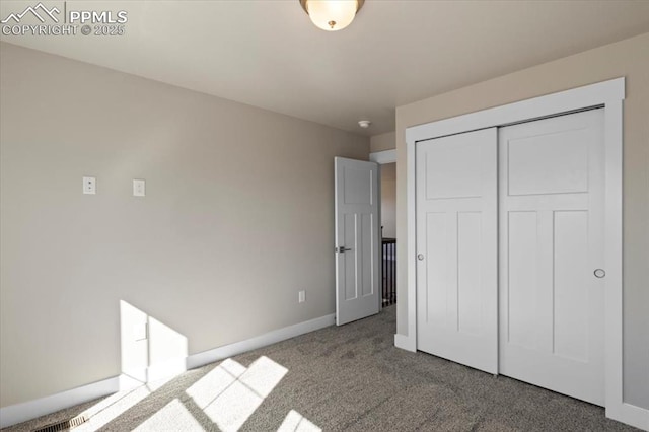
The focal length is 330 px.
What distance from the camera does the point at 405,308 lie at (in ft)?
10.8

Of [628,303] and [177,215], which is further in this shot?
[177,215]

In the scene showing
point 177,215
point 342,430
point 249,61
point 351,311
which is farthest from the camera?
point 351,311

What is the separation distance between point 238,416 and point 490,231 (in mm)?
2344

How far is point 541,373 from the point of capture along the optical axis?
8.20ft

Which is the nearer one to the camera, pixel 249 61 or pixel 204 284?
pixel 249 61

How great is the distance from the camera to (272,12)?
5.92 feet

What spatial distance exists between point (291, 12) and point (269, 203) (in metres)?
1.98

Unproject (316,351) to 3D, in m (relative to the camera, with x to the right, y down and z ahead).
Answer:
(-0.07, 1.32, 3.22)

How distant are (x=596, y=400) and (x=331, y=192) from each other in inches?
118

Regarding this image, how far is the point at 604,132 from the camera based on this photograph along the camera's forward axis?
2197 millimetres

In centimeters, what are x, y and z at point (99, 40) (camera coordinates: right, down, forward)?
(-142, -111, 208)

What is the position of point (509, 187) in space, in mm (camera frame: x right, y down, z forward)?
(1497, -234, 2664)

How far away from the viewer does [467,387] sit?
2.51m

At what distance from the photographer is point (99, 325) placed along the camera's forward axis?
2412 mm

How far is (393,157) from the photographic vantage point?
439 centimetres

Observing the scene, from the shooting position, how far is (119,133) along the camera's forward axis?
2.52 meters

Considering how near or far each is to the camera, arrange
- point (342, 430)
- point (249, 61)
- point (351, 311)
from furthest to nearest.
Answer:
point (351, 311), point (249, 61), point (342, 430)

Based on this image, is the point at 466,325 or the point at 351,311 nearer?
the point at 466,325

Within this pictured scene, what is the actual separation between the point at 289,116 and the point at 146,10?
1.96m

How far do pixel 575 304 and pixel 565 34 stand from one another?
1809 mm

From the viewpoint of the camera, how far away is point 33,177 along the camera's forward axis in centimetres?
218

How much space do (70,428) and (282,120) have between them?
3036 mm
